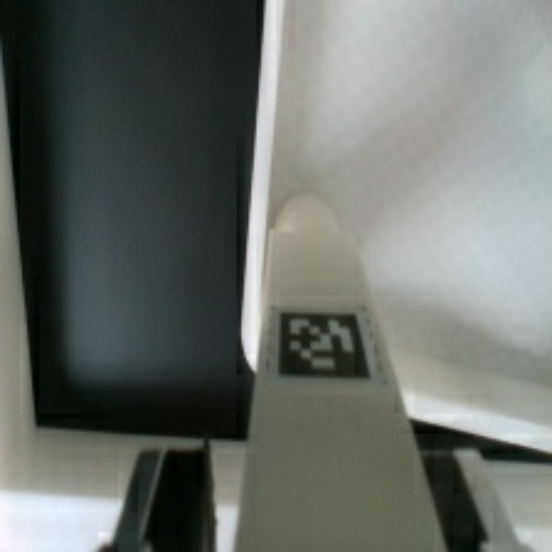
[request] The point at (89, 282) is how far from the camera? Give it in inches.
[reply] That's 7.2 inches.
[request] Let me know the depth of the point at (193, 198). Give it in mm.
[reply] 177 millimetres or so.
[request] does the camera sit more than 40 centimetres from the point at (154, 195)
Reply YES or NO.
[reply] NO
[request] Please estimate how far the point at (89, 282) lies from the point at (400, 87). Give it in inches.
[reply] I'd say 5.9 inches.
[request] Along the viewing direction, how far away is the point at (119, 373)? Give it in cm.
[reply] The depth is 19.1 centimetres.
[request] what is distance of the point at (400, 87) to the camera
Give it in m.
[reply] Looks like 0.167 metres.
